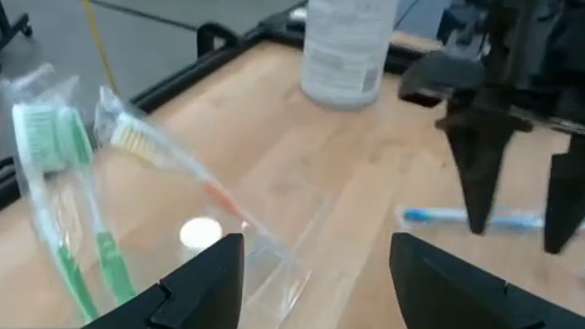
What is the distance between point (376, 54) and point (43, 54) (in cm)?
255.5

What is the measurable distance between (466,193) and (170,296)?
9.16 inches

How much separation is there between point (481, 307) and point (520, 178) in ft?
1.378

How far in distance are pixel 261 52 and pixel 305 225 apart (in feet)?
1.207

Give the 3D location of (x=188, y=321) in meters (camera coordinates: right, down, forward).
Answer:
(-0.017, 0.025, 0.062)

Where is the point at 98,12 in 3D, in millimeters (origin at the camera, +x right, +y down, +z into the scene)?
(-1460, -1143, 2970)

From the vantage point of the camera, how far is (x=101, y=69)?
2.287 metres

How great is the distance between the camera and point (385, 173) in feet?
1.373

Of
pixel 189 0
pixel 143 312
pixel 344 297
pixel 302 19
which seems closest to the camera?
pixel 143 312

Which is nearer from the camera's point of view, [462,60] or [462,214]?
[462,60]

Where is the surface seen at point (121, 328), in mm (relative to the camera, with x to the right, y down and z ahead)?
(-25, 24, 57)

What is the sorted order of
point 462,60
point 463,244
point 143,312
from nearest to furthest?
point 143,312
point 462,60
point 463,244

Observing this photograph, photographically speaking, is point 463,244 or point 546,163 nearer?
point 463,244

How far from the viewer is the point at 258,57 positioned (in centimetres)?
61.9

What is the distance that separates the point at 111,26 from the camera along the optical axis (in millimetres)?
2801

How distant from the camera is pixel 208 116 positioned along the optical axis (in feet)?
1.564

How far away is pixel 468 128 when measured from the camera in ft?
0.830

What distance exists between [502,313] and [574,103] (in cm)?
21.9

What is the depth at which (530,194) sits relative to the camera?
40.9 centimetres

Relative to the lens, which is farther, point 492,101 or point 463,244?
point 463,244

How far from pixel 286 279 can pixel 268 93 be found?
29.2 centimetres

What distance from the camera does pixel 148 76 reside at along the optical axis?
226.5 cm

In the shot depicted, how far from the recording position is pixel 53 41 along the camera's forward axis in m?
2.541
